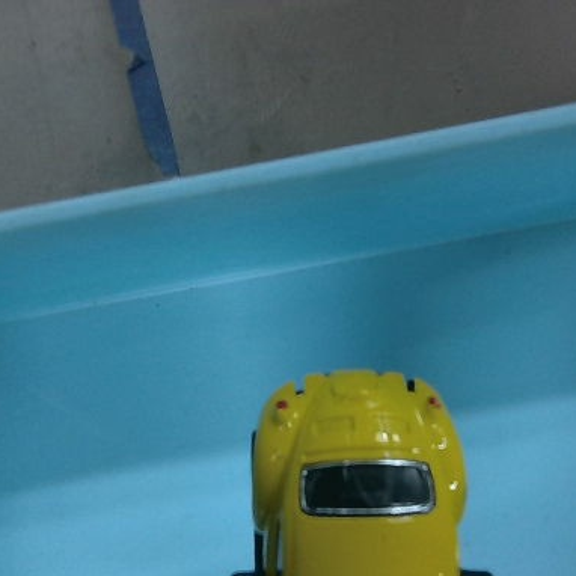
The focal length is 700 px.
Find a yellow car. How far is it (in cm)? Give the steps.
Location: (358, 456)
Opposite edges: (258, 547), (457, 547)
Size in the image = 457 - 258 = 199 px
True size ~ 4.3 cm
Depth = focal length * true size / size in the image = 700 * 4.3 / 199 = 15.1 cm
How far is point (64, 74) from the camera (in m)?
0.243
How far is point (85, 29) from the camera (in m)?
0.242
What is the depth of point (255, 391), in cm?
23.6
